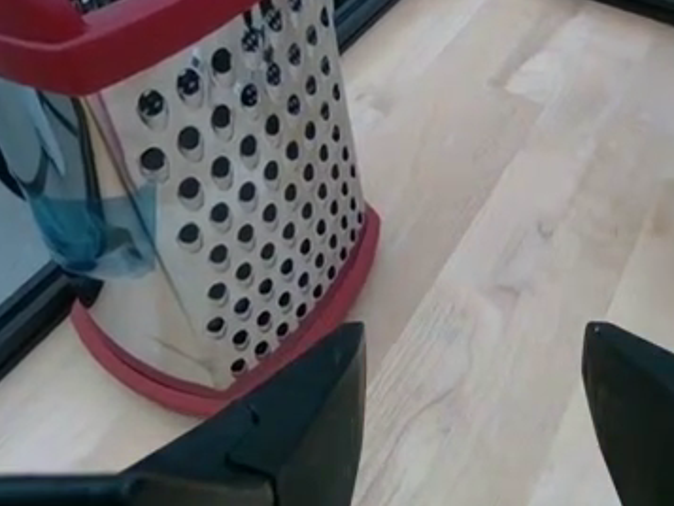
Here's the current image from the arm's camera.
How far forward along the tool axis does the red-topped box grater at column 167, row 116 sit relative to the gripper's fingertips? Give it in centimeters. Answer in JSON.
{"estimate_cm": 7.9}
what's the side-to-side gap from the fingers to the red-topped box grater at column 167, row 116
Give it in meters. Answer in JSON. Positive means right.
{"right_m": -0.082}
